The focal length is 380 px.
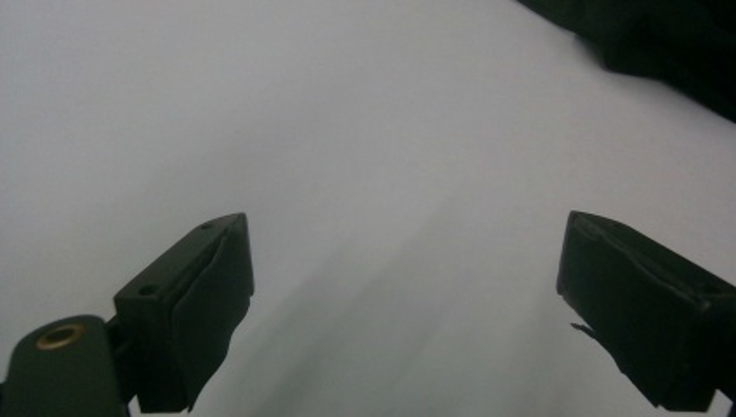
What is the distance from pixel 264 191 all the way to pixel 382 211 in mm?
48

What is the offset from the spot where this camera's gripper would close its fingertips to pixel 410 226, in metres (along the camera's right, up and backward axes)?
(0.007, 0.000, -0.035)

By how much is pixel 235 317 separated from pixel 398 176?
0.095 metres

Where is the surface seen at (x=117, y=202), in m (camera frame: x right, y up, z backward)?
(-0.097, 0.002, -0.144)

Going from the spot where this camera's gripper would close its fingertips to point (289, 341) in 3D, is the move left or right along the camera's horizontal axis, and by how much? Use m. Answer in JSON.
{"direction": "left", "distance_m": 0.036}

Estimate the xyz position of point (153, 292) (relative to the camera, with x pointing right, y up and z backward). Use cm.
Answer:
(-3.7, -1.4, -6.4)

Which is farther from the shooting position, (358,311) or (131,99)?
(131,99)

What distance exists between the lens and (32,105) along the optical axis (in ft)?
0.541

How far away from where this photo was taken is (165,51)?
18.9cm

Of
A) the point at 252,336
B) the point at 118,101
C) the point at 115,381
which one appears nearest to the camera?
the point at 115,381

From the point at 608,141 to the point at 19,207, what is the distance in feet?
0.822

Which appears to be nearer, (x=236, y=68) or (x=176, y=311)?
(x=176, y=311)

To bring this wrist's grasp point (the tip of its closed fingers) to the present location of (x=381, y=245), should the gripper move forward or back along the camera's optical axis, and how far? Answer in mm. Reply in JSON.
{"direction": "forward", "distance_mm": 30}

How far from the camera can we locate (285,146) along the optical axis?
6.44 inches

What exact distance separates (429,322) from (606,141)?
0.127 meters

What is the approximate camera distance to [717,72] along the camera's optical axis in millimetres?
193

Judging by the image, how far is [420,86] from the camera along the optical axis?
0.189 meters

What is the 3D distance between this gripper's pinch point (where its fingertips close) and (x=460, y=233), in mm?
44

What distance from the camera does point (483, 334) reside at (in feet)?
0.424

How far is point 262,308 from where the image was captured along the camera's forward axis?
0.421 feet

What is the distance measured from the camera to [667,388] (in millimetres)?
65

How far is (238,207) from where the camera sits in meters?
0.147

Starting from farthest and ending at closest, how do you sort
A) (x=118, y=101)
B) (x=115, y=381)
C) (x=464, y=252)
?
(x=118, y=101), (x=464, y=252), (x=115, y=381)

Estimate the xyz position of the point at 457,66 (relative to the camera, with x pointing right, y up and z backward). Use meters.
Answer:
(0.047, 0.075, -0.198)

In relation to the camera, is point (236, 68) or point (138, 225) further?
point (236, 68)

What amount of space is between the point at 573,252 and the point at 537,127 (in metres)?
0.109

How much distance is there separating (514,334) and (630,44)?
0.175 meters
